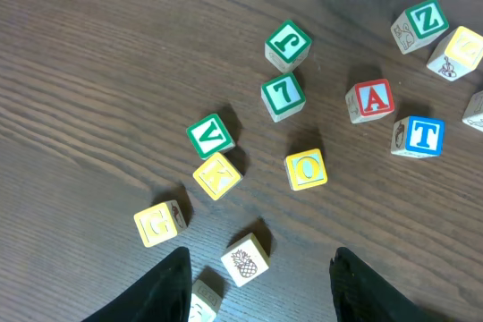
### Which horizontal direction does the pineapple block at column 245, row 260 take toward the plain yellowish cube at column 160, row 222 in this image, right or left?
left

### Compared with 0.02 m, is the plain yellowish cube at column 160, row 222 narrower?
no

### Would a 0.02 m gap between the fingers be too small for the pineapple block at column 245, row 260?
yes

